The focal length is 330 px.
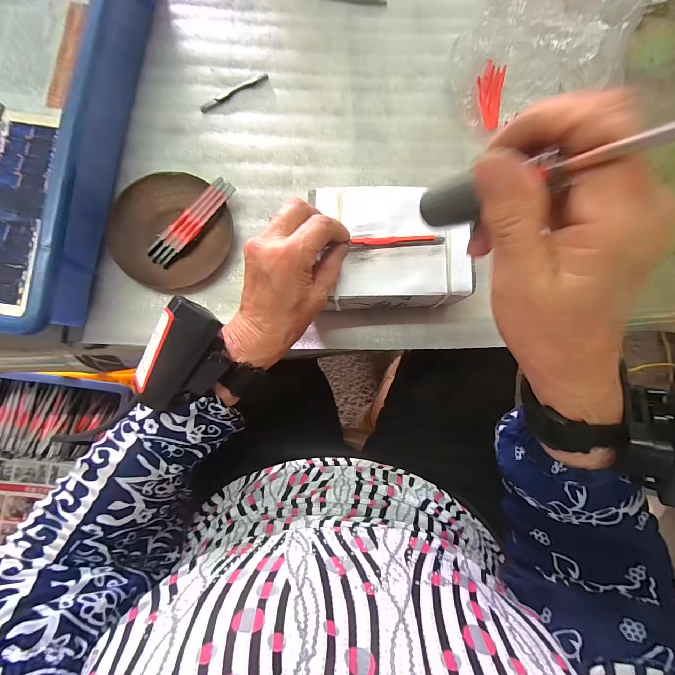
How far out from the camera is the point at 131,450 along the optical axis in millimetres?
235

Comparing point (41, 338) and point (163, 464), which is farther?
point (41, 338)

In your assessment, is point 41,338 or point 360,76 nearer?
point 41,338

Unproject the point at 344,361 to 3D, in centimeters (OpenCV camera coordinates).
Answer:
(1.8, 6.4, 89.8)

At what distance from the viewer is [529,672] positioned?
0.160 metres

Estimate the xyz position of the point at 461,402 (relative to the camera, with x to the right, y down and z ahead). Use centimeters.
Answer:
(14.1, 7.4, 38.0)

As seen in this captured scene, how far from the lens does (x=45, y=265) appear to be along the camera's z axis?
0.840 ft

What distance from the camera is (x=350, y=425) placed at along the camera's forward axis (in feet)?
2.904

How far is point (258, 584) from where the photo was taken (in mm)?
189

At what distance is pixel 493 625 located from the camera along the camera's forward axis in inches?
7.12

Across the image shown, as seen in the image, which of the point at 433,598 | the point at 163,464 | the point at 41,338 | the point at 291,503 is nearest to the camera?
the point at 433,598

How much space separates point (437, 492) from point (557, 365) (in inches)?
8.21

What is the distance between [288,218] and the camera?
0.240 meters

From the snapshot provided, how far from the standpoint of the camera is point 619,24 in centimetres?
31.1

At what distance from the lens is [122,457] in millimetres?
234

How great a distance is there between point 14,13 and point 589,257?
57.7 centimetres

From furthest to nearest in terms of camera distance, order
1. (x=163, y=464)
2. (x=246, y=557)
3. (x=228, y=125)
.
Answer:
(x=228, y=125) → (x=163, y=464) → (x=246, y=557)

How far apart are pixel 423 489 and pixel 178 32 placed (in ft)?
1.758

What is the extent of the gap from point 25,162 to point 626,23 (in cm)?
59.5

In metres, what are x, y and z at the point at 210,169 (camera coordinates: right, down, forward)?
(-0.131, -0.173, 0.343)

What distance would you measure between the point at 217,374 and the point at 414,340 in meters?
0.202

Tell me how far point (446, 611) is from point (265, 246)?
0.239 m

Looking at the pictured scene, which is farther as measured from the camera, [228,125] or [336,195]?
[228,125]
